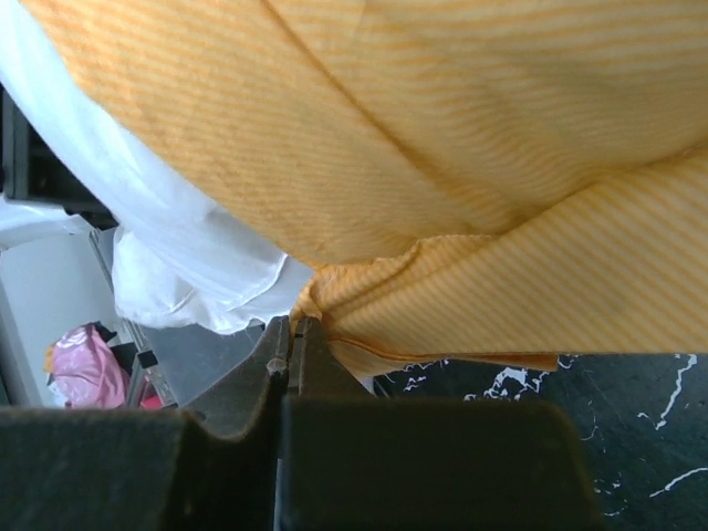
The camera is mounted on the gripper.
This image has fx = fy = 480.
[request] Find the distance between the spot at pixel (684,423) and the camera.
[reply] Looks like 23.5 centimetres.
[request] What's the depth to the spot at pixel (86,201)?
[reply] I'd estimate 21.9 centimetres.
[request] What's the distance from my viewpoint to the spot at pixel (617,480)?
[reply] Somewhere near 26.4 centimetres.
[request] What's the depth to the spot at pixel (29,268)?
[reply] Looks like 199.2 centimetres.
